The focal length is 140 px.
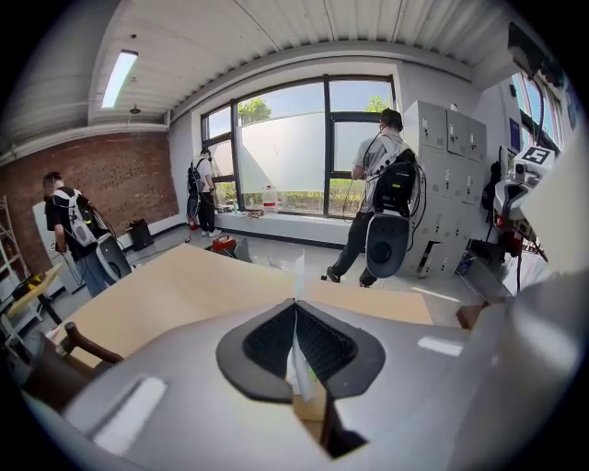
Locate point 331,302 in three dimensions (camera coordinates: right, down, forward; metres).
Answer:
(0.094, 0.171, 0.319)

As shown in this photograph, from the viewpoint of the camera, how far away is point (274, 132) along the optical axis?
1961 mm

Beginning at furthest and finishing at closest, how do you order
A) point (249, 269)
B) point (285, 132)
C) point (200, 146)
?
point (200, 146)
point (285, 132)
point (249, 269)

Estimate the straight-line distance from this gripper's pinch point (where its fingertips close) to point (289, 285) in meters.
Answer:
0.28

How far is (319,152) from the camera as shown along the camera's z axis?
187.0 cm

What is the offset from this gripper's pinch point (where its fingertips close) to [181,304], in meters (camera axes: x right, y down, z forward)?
(-0.316, 0.143, 0.186)

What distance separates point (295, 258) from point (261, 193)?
138.2cm

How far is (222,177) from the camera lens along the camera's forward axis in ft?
8.60

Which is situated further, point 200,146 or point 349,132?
point 200,146

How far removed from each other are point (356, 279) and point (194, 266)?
5.073 feet

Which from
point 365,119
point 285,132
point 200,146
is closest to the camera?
point 365,119

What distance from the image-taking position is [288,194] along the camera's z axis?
2.32m

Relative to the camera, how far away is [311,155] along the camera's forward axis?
193.4 centimetres

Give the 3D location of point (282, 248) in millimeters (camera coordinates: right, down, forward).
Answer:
(-182, 232, 2124)

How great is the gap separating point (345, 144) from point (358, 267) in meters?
1.70

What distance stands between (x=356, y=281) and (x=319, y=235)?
864 millimetres

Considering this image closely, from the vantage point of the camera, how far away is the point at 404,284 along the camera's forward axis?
1273mm

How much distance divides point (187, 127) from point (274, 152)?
7.040 feet

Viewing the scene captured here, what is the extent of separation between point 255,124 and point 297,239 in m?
2.13

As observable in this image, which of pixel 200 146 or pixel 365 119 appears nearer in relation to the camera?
pixel 365 119

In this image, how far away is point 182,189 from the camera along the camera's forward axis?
2780 mm

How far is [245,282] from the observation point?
15.36 inches

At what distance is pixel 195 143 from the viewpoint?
2.25 m

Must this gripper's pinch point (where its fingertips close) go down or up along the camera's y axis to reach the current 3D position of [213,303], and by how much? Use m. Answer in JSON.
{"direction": "down", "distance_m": 0.130}

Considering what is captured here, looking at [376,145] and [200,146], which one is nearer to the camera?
[376,145]

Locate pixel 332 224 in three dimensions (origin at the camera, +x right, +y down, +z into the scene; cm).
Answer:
(55.6, -12.8, 194.4)

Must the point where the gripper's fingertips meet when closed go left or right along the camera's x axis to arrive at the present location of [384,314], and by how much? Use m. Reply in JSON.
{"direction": "right", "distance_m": 0.205}
